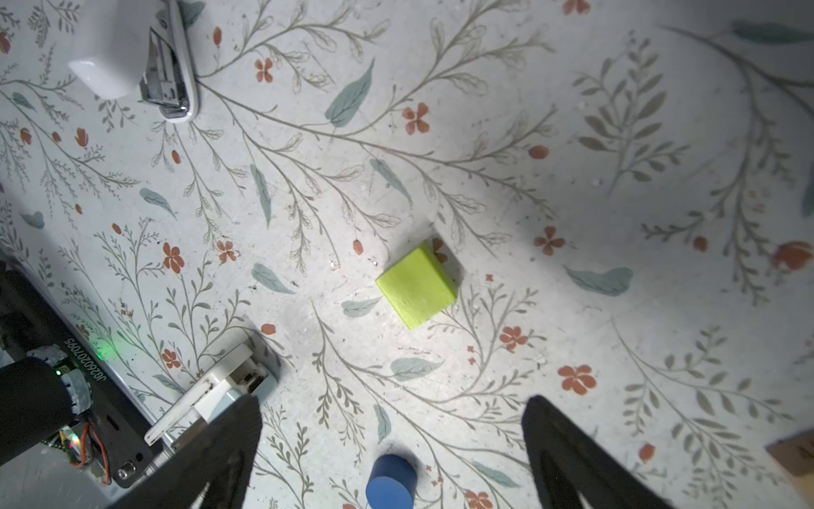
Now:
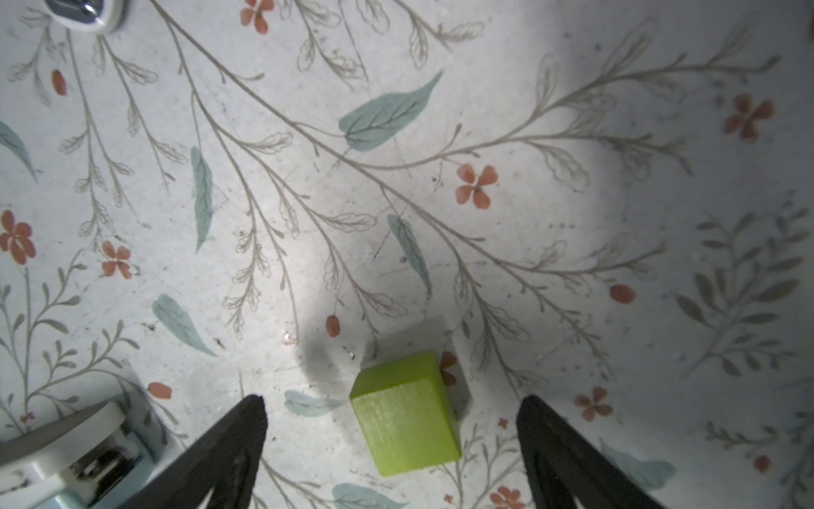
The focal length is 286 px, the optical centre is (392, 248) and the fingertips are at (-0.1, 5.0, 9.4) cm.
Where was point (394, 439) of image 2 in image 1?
[410, 299]
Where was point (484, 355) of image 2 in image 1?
[460, 231]
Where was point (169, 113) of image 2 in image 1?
[233, 150]
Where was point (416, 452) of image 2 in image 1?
[427, 304]
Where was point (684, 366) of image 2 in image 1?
[605, 187]
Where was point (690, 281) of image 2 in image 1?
[583, 123]
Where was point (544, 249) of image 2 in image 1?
[473, 142]
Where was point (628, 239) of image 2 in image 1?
[527, 112]
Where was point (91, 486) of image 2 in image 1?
[244, 387]
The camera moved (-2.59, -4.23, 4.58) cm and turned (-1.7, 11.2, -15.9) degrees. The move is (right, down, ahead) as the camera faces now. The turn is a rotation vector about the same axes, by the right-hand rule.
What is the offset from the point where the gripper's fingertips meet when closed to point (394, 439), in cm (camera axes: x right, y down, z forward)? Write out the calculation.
Match in image 1: (410, 299)
Lens distortion: small
Corrected for the turn = (410, 299) rotated by (1.7, -11.2, 15.9) degrees = (341, 286)
Shift in y = 286 − 439 = -153 px
Pixels from centre = 286 − 248 = 38 px
Depth = (focal length × move down − pixels from centre × move ahead) ÷ shift = (286 × (-4.23) − 38 × 4.58) ÷ (-153) = (-1209.78 − 174.04) ÷ (-153) = -1383.82 ÷ (-153) = 9.0 cm
Right of the camera ≈ 0.1 cm
Down from the camera ≈ 5.7 cm
Offset = (right, down, depth) − fingertips = (0.1, 5.7, 9.0) − (-0.1, 5.0, 9.4) = (0.2, 0.7, -0.4) cm
Would closing now pinch that exact spot? yes
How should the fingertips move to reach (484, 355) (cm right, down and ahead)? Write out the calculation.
Match in image 1: (460, 231)
Lens distortion: small
Corrected for the turn = (460, 231) rotated by (1.7, -11.2, 15.9) degrees = (407, 234)
Shift in y = 234 − 355 = -121 px
Pixels from centre = 234 − 248 = -14 px
Depth = (focal length × move down − pixels from centre × move ahead) ÷ shift = (286 × (-4.23) − (-14) × 4.58) ÷ (-121) = (-1209.78 − (-64.12)) ÷ (-121) = -1145.66 ÷ (-121) = 9.5 cm
Right of the camera ≈ 3.1 cm
Down from the camera ≈ 3.3 cm
Offset = (right, down, depth) − fingertips = (3.1, 3.3, 9.5) − (-0.1, 5.0, 9.4) = (3.2, -1.7, 0.1) cm
Would closing now pinch that exact spot? maybe
